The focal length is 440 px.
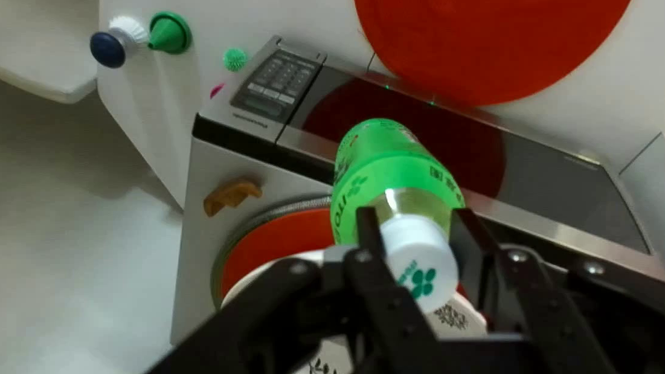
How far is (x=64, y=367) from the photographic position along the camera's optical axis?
0.678 m

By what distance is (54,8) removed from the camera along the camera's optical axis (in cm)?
85.6

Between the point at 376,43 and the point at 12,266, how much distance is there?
28.27 inches

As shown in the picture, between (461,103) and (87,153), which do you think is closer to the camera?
(461,103)

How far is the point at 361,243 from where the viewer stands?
137 mm

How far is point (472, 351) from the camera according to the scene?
3.61 inches

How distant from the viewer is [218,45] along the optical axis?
2.378 feet

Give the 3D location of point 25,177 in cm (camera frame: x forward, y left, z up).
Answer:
(90.8, 62.4, 2.0)

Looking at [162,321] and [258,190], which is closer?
[258,190]

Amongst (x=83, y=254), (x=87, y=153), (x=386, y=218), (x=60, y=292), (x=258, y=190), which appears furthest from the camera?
(x=87, y=153)

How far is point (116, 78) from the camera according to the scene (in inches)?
31.62

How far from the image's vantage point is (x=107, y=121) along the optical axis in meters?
1.095

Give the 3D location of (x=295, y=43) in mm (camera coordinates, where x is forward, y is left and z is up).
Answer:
(668, 55, 216)

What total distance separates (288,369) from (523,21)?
641 millimetres

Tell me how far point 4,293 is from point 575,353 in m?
0.884

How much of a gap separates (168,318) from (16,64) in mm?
509

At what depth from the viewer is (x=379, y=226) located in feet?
0.490
